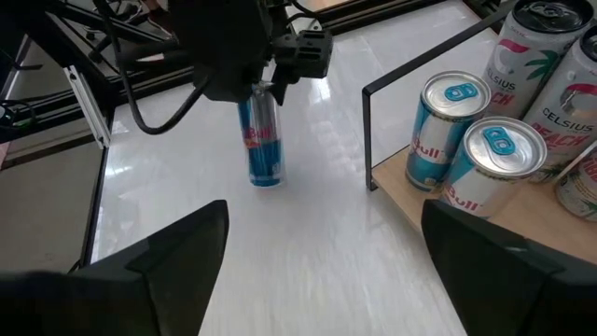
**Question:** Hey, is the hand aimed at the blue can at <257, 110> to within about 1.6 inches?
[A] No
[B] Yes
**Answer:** [A]

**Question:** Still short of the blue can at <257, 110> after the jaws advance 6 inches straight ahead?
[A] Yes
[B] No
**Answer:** [A]

